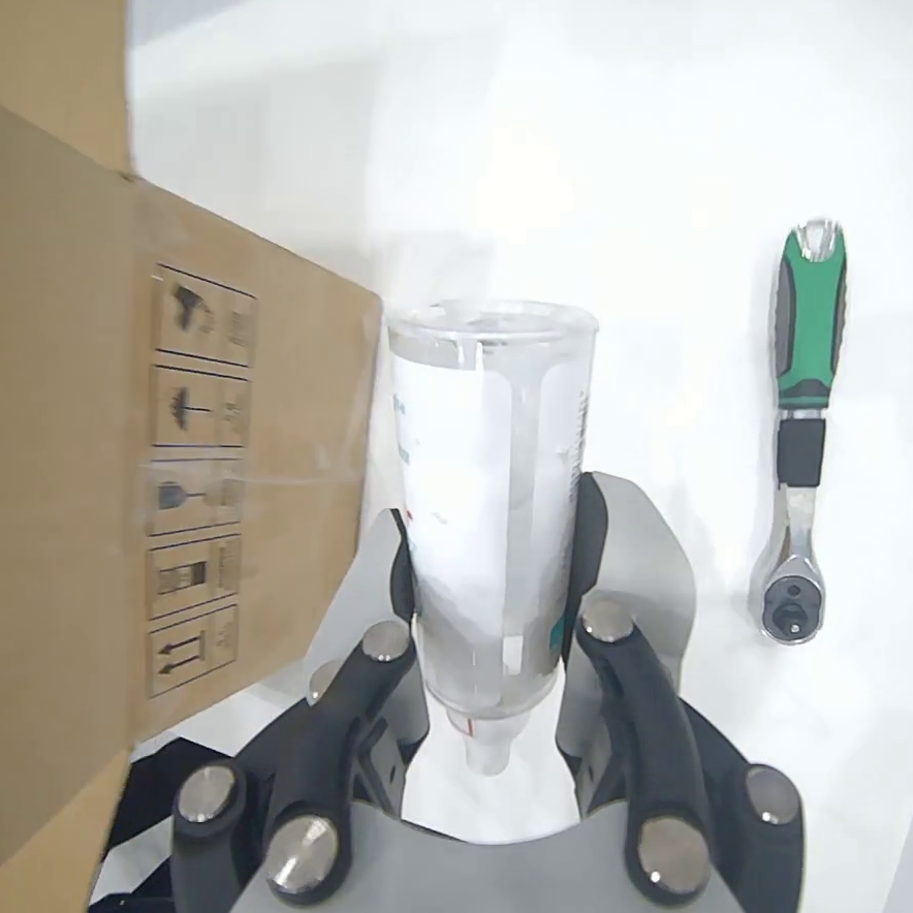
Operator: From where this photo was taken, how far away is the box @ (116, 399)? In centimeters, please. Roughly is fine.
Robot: 18 centimeters.
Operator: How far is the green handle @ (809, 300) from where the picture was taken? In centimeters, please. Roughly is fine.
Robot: 23 centimeters.
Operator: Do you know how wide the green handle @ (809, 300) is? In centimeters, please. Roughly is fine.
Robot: 3 centimeters.
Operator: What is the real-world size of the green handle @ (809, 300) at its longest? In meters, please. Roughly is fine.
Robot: 0.09 meters.
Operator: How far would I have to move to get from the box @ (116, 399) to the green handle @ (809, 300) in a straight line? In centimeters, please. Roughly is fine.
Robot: 29 centimeters.
